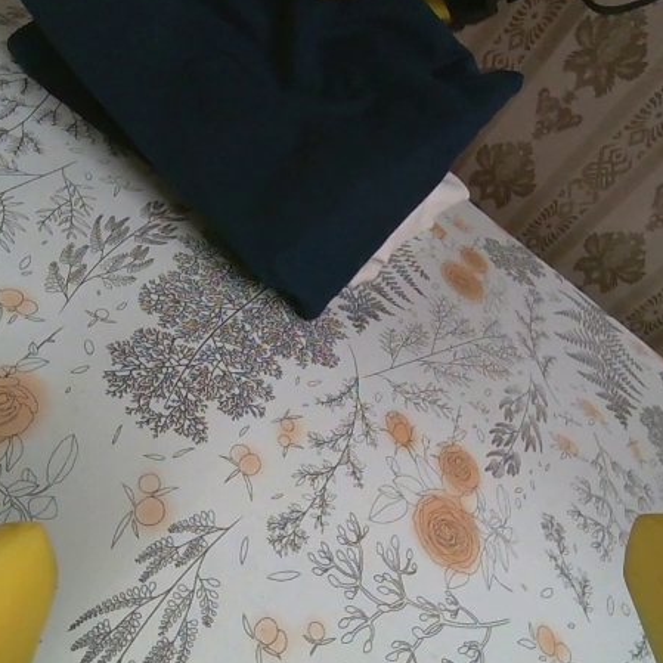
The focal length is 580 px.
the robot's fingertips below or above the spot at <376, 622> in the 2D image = above
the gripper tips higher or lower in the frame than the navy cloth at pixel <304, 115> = lower
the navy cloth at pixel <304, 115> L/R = left
